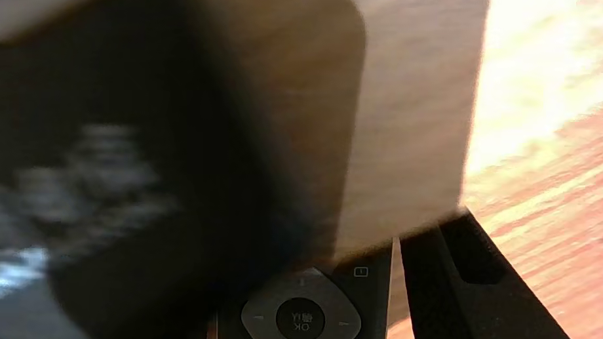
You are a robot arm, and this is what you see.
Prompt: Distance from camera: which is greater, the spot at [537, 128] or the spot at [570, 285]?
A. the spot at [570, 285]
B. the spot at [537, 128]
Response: A

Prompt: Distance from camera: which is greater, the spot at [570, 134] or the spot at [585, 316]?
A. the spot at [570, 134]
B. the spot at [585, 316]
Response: B

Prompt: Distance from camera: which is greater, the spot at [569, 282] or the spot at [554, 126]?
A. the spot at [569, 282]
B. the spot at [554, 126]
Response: A

